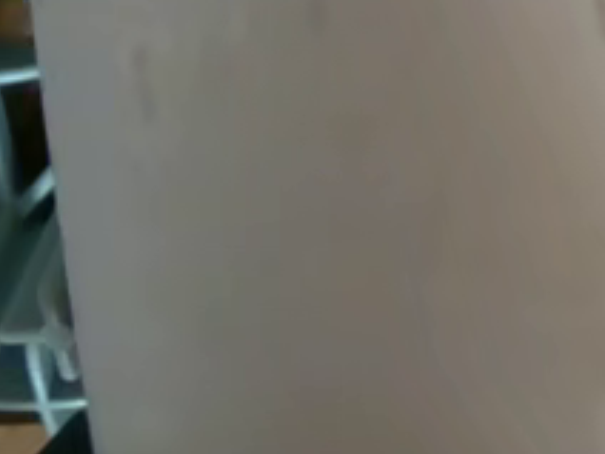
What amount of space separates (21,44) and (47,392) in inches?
2.97

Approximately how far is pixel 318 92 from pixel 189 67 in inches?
0.40

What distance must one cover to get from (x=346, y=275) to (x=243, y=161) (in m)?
0.011

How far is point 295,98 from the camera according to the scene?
0.221 ft

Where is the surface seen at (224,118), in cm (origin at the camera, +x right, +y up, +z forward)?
(-0.6, 0.8, 6.9)

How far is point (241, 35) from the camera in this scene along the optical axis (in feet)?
0.221

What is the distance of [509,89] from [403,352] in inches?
0.84

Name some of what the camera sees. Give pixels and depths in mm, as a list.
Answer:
- pink cup (375, 67): 66 mm

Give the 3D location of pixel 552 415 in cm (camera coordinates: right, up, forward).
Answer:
(2.0, -1.5, 7.2)

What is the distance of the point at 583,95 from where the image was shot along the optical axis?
0.068 m

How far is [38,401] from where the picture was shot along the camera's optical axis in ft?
0.666

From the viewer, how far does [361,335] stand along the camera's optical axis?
0.232 feet

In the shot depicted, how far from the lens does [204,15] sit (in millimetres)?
68

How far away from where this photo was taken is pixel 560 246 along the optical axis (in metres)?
0.070

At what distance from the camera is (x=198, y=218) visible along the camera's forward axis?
0.237 feet
